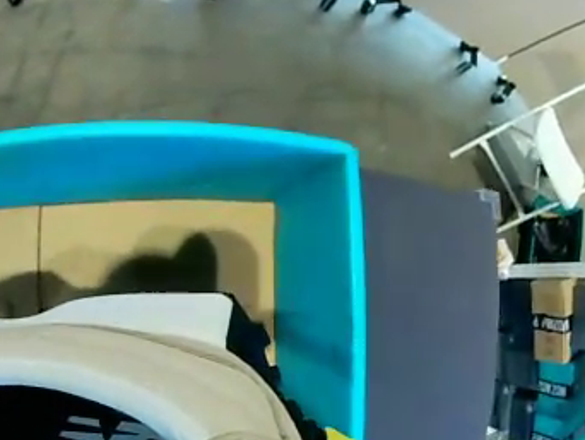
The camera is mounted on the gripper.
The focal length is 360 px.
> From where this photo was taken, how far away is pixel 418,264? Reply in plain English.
Pixel 418,264 sits 384 mm from the camera.
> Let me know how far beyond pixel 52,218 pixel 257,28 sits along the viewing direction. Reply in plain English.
The distance from the camera to pixel 257,28 minus the distance to pixel 52,218 comes out to 1003 mm.
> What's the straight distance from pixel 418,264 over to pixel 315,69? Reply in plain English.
From pixel 418,264 to pixel 315,69 it is 1128 mm.
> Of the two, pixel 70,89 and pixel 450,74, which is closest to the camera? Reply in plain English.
Comparing how far pixel 70,89 and pixel 450,74 are from the camera, the nearer is pixel 70,89.
